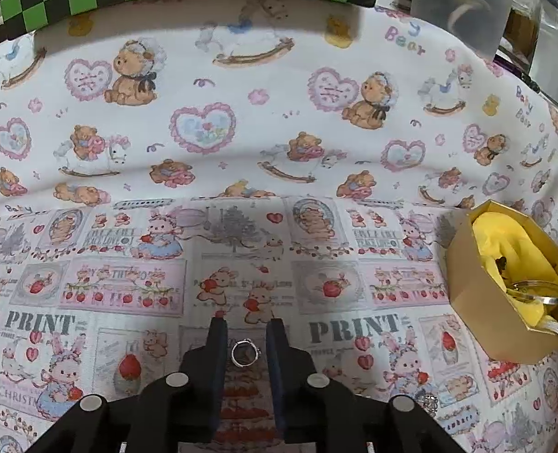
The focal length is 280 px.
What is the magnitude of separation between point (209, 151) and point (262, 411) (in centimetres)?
14.2

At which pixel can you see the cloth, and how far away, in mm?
[135,268], 141 mm

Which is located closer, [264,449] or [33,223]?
[264,449]

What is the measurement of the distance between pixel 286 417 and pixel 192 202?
15.0cm

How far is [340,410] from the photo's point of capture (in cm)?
6.3

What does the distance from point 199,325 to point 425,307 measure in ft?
0.44

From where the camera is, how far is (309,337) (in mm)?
133

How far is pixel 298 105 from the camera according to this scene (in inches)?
5.81

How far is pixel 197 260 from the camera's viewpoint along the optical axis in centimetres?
15.2

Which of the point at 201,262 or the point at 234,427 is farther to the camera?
the point at 201,262

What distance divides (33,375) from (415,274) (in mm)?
235

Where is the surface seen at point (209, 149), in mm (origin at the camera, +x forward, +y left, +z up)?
(159, 40, 46)

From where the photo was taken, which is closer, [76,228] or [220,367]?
[220,367]

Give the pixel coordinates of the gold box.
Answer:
[510,287]

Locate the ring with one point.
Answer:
[245, 352]

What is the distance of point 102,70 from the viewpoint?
0.362 feet

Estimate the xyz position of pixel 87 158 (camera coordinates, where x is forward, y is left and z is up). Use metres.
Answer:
(0.143, 0.117, 0.046)

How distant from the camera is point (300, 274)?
0.16 m

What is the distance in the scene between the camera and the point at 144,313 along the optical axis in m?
0.12

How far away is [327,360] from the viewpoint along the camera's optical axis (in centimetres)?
12.6
